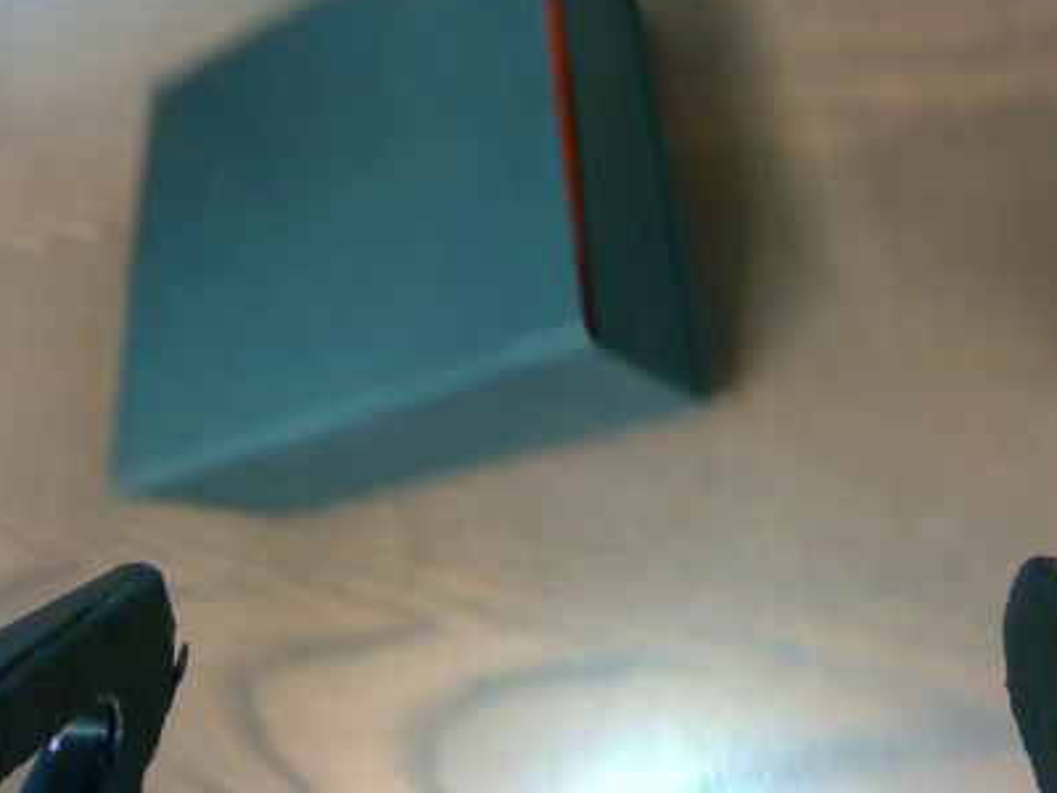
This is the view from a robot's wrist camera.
width of the box at x=410, y=294?
(1) 0.208 m
(2) 0.413 m
1
Depth reading at the box at x=410, y=294?
(1) 0.727 m
(2) 0.147 m
(3) 0.427 m
(4) 0.250 m
4
